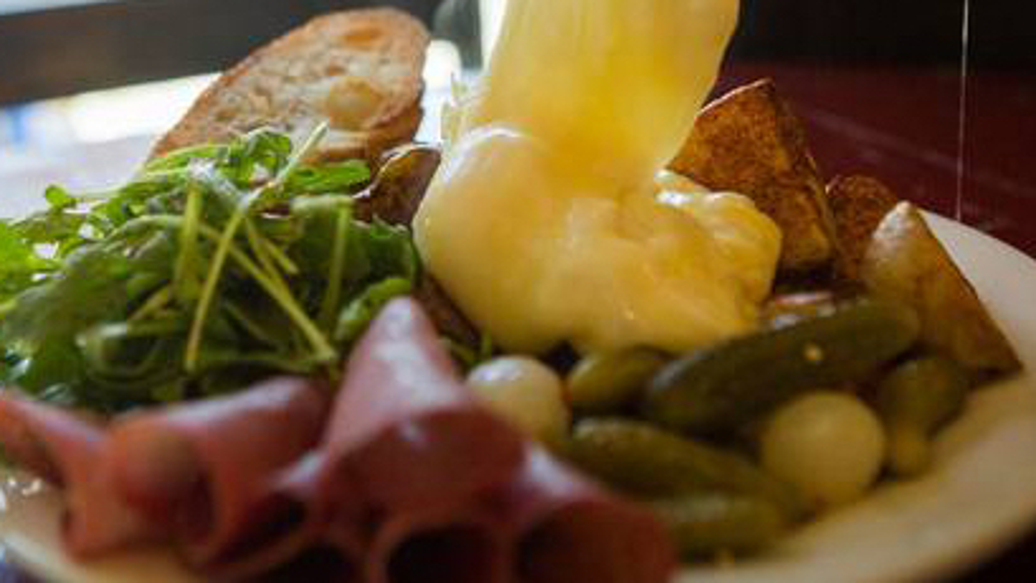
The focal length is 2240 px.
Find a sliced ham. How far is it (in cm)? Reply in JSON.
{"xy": [216, 462], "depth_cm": 44.1}
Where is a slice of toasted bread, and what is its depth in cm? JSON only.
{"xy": [320, 87], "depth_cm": 73.2}
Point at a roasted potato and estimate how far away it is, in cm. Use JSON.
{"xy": [766, 171], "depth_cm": 57.2}
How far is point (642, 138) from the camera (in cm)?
56.6
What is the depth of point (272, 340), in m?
0.506
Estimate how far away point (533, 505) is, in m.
0.426
